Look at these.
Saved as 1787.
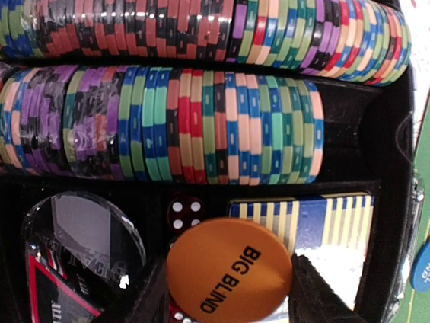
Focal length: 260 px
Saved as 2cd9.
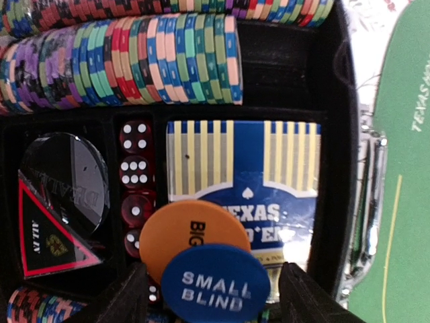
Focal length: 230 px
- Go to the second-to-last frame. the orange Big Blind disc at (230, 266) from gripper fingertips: 9 mm
